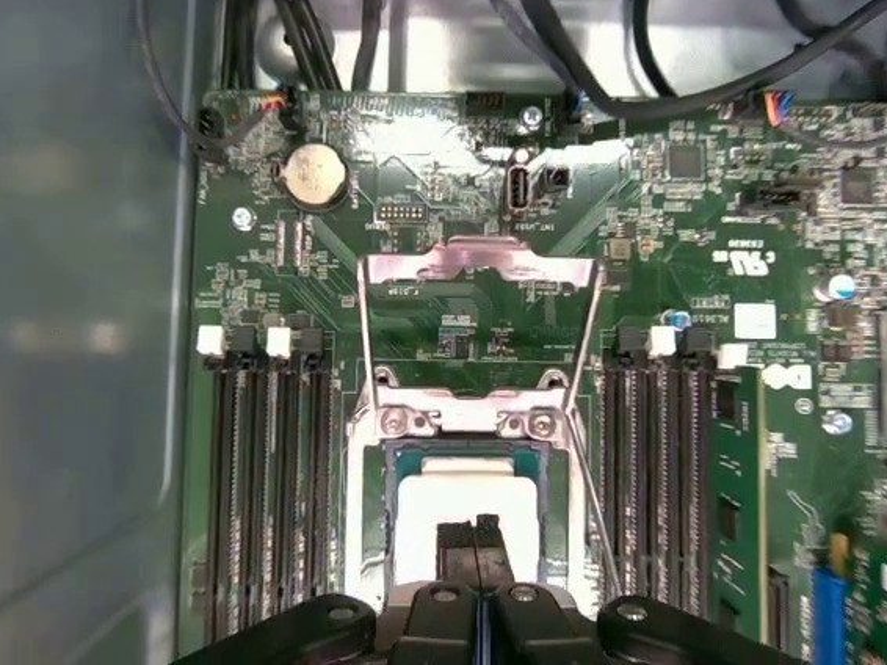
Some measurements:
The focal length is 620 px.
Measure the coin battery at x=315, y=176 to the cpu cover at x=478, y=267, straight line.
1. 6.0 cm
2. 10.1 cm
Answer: 1
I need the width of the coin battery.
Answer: 2.1 cm
